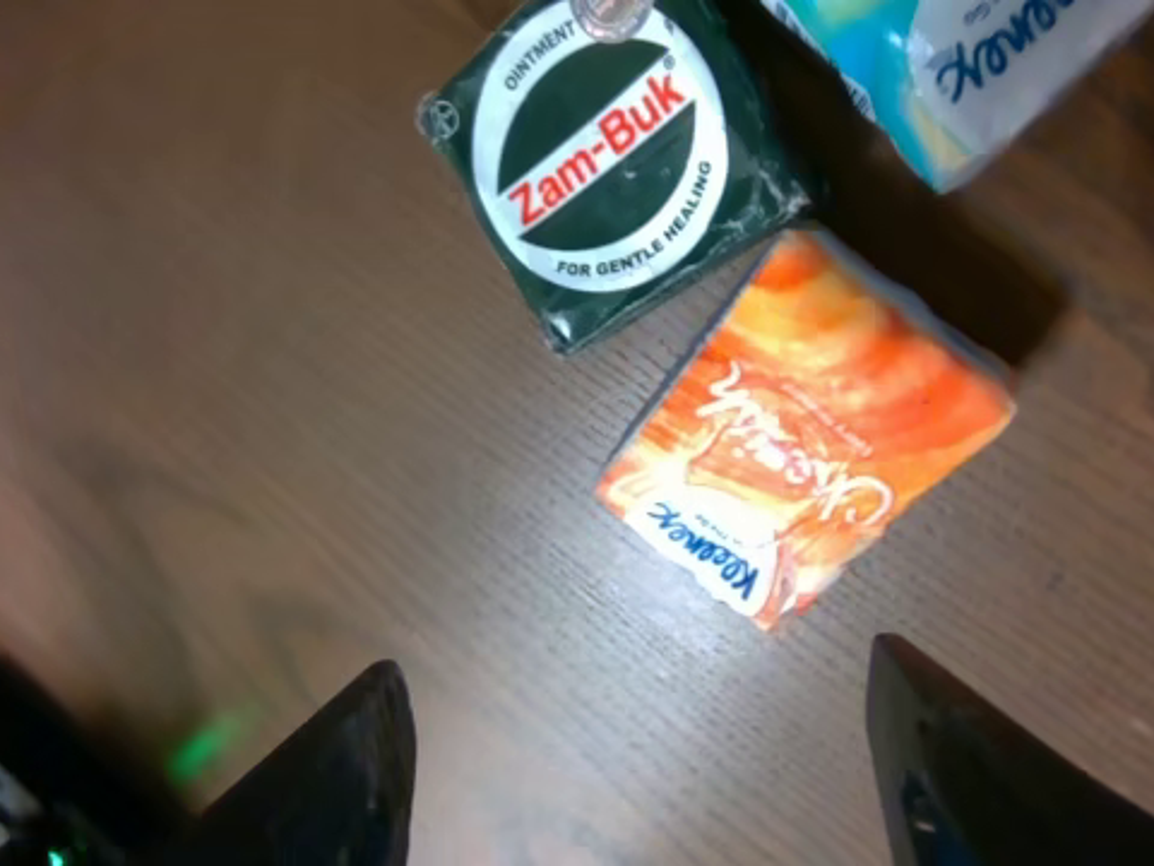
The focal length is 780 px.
Q1. From what you can see, is the packet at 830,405 narrow enough to fit between fingers opened to 100 mm? Reply YES or NO.
A1. YES

Q2. To get the packet to the dark green cardboard ointment box at 611,147, which way does it have to go in the frame: down or up?
A2. Up

Q3. Horizontal direction for moving the dark green cardboard ointment box at 611,147 to the packet? (left/right)
A3. Right

